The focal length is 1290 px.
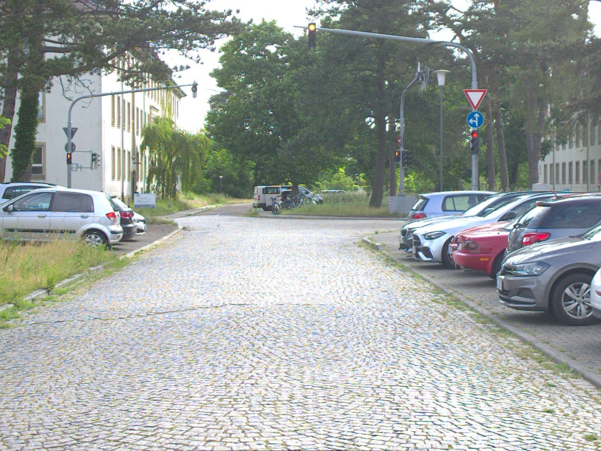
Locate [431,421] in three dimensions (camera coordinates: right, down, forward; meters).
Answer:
(0.86, 1.29, 8.49)

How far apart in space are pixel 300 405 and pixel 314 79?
64.2 meters

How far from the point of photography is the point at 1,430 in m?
8.18

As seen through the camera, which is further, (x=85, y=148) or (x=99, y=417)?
(x=85, y=148)

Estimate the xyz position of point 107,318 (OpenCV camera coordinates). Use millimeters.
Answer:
(-2284, 1099, 15278)

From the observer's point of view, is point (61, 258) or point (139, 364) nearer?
point (139, 364)

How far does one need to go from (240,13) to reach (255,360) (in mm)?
37811

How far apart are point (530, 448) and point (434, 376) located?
2.77 metres

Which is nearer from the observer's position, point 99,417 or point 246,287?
point 99,417

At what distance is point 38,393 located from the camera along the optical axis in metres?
9.65

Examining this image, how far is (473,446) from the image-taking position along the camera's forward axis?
786 cm

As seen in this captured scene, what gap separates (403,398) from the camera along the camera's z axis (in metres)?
9.51

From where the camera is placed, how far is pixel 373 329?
1404 cm

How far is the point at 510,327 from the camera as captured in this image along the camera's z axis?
15.0 m

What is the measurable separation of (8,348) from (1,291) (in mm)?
3919

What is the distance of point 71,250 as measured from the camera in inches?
1011

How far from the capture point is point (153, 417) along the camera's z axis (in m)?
8.61

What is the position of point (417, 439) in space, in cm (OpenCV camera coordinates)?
(72, 130, 790)

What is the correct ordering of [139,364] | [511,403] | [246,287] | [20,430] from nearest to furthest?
[20,430] → [511,403] → [139,364] → [246,287]

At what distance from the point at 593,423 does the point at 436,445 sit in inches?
63.4

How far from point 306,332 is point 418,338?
1181 mm

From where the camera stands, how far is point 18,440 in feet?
25.8

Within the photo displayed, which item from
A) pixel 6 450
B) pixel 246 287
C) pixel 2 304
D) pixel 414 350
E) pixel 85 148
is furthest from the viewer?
pixel 85 148
